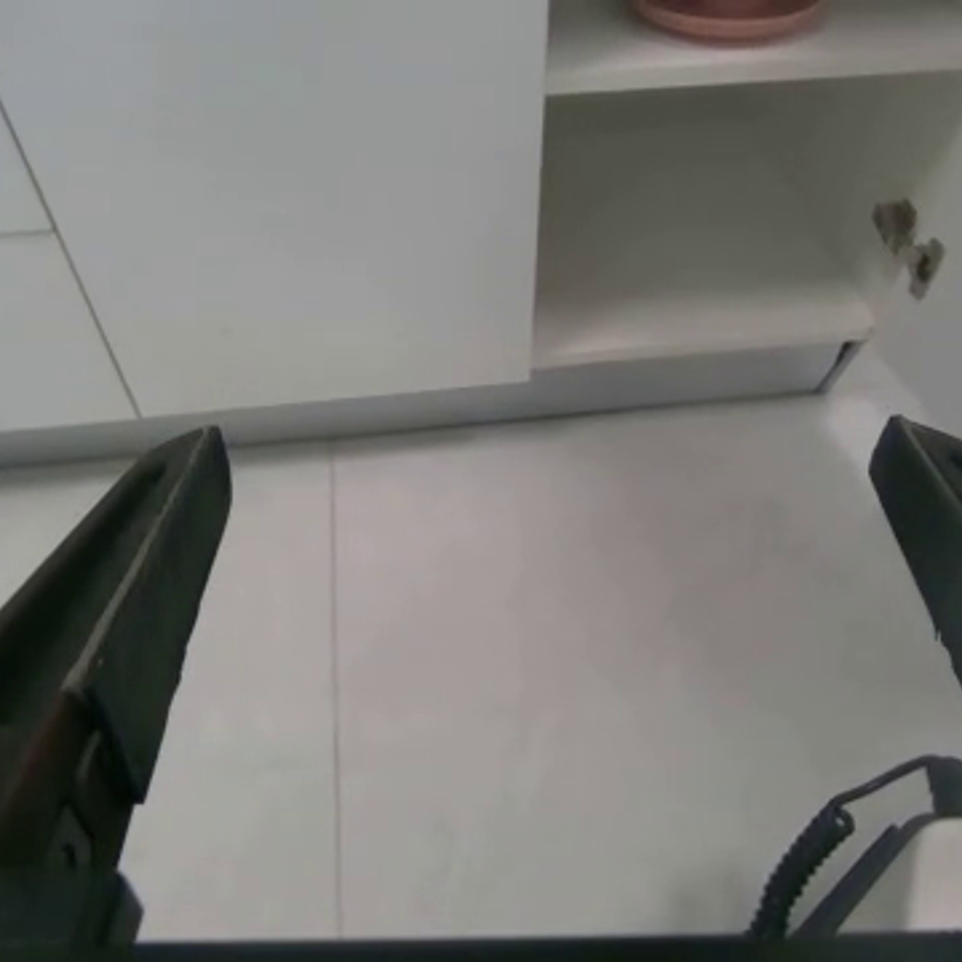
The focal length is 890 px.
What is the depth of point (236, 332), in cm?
77.9
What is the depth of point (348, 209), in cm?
70.1
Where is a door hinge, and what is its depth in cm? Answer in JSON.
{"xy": [896, 215], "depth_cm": 84.5}
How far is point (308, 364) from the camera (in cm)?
82.1
